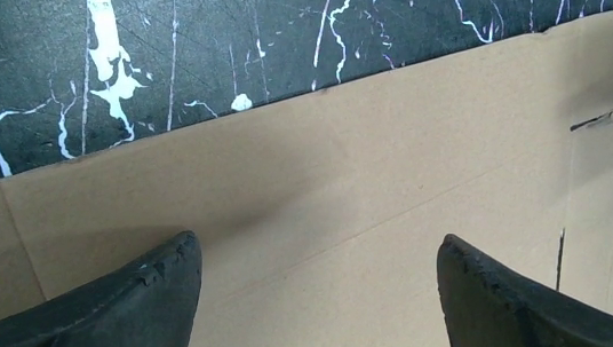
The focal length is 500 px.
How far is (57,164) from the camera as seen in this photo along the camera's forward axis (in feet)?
0.414

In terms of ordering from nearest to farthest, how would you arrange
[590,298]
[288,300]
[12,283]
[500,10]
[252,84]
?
[12,283]
[252,84]
[288,300]
[500,10]
[590,298]

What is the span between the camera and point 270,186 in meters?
0.162

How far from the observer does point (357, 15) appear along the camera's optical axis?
165mm

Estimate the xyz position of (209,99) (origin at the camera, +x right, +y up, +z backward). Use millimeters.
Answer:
(-28, 21, -144)

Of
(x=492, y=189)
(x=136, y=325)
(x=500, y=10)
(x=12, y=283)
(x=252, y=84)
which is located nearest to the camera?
(x=136, y=325)

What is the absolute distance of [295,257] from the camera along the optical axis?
176mm

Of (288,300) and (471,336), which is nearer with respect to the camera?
(471,336)

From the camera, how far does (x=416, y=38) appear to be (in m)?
0.183

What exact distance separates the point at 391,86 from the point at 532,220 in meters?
0.134

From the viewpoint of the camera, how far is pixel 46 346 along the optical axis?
6.9cm

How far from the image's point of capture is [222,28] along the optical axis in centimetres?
14.1

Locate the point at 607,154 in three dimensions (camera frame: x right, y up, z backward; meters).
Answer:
(0.182, 0.012, -0.290)

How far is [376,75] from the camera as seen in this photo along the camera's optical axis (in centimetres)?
17.6

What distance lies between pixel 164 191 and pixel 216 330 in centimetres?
5.3

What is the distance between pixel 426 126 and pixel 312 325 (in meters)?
0.090

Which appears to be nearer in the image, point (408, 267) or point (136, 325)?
point (136, 325)

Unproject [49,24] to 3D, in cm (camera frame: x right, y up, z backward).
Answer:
(-6.0, 3.5, -11.8)

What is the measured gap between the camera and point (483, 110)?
8.42 inches

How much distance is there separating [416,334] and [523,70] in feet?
0.432

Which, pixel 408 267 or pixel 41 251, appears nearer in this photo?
pixel 41 251

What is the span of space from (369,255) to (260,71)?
3.45 inches

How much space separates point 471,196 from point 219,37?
0.140 metres
